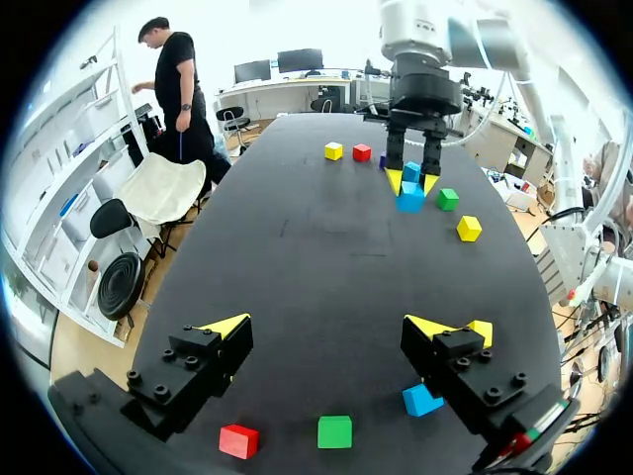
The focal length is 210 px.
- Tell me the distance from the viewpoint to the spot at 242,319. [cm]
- 9.6 centimeters
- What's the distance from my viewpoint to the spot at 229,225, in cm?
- 33.0 centimeters
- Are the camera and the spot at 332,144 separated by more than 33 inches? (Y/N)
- N
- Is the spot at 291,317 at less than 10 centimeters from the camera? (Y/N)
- N
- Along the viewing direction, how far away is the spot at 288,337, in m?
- 0.214 meters
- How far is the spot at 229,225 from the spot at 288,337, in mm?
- 217 millimeters
